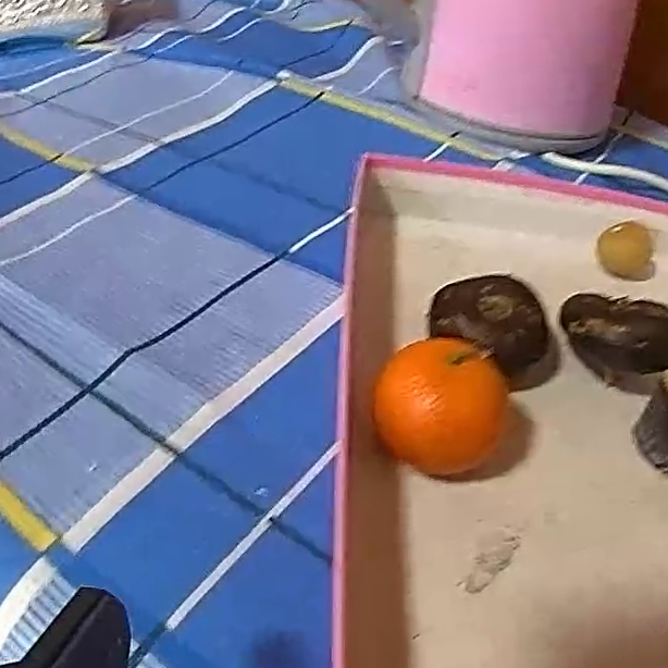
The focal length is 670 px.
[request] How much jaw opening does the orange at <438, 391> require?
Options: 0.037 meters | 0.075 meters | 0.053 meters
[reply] 0.037 meters
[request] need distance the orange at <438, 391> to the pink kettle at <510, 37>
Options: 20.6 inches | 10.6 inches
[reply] 10.6 inches
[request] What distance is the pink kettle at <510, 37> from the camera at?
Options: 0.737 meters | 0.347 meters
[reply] 0.347 meters
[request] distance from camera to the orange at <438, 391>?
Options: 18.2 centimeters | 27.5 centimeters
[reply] 18.2 centimeters
